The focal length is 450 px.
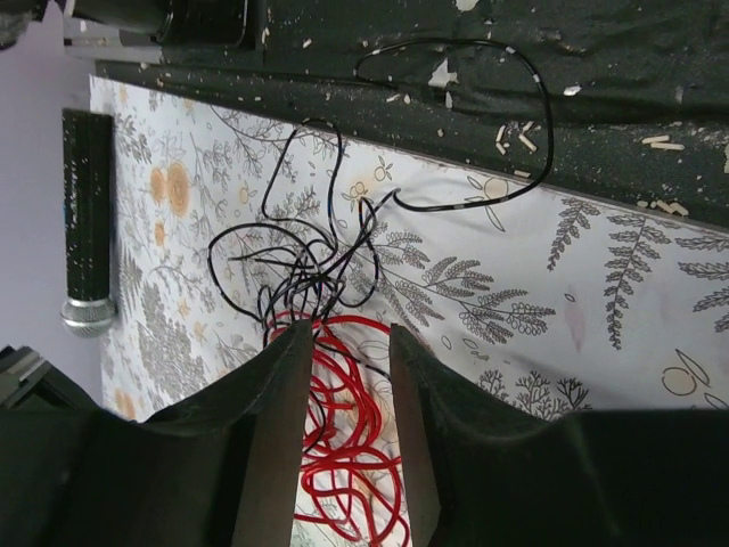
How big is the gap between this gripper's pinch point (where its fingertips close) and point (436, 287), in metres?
0.038

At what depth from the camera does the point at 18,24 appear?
0.235 meters

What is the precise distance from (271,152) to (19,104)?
0.409 metres

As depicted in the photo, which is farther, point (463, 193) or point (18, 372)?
point (18, 372)

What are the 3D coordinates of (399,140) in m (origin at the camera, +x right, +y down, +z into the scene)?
(0.018, -0.055, 0.180)

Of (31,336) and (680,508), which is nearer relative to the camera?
(680,508)

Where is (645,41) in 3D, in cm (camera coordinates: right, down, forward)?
(7.3, -6.0, 11.2)

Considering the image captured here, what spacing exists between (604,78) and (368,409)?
0.494 ft

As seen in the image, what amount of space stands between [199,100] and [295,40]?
4.13 inches

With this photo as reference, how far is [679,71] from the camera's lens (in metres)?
0.107

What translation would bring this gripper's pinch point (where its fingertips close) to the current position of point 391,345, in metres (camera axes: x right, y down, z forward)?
(0.011, 0.001, -0.026)

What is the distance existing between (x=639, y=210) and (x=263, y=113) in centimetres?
19.4

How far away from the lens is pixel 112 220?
0.455 meters

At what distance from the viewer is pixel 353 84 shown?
7.54 inches

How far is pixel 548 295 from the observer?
0.135 m

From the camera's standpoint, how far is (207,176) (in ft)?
0.945

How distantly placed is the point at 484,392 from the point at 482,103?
0.337 feet

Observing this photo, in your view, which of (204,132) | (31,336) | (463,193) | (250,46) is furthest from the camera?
(31,336)

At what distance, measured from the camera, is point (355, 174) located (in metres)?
0.189

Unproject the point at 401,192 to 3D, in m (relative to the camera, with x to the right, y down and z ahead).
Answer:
(0.018, -0.033, 0.172)

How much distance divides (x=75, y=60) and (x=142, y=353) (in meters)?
0.336

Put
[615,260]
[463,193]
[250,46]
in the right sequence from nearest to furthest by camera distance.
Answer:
1. [615,260]
2. [463,193]
3. [250,46]

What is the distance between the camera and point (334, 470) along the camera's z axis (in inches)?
8.87

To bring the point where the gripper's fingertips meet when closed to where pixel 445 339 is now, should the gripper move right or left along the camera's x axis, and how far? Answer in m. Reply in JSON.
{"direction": "right", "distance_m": 0.035}

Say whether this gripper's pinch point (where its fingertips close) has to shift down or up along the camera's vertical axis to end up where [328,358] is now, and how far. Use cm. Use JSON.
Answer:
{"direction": "down", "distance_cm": 2.0}

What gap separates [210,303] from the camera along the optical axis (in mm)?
309

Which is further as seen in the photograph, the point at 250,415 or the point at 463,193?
the point at 463,193
